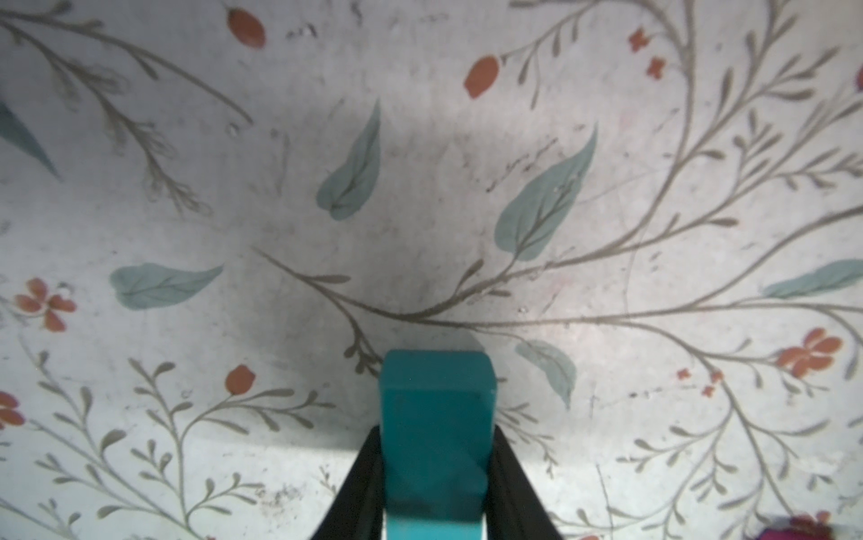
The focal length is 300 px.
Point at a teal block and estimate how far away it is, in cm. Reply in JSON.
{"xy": [438, 387], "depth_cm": 7.4}
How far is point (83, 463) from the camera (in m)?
0.101
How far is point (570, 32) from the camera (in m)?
0.060
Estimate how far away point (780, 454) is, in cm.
9.5
